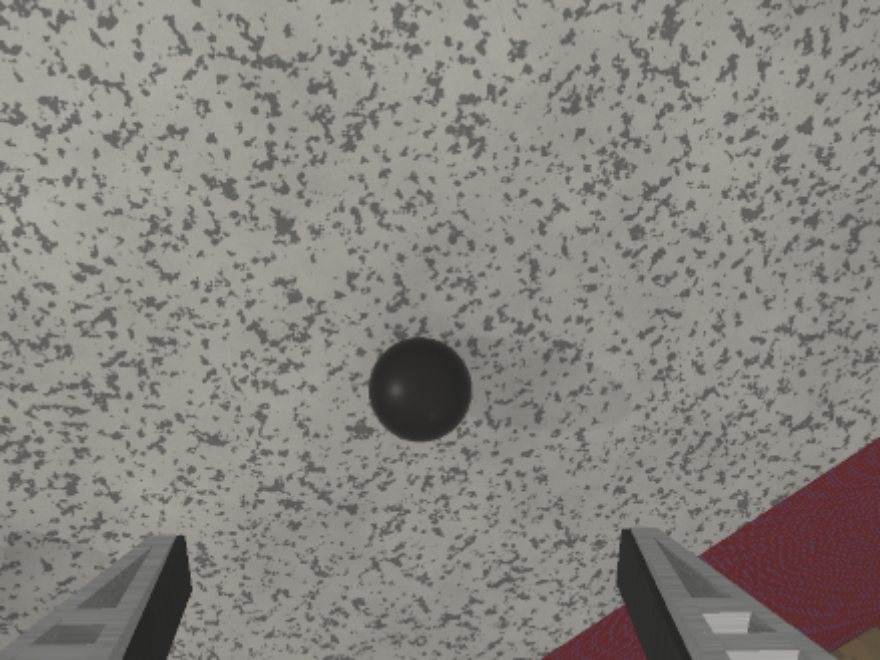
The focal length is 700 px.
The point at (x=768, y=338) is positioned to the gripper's right.
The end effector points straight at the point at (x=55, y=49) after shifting 9.1 centimetres left and 7.6 centimetres up.
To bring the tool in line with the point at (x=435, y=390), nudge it right.
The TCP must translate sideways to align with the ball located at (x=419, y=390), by 0.6 centimetres right.
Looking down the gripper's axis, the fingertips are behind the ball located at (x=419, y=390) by 9.7 centimetres.
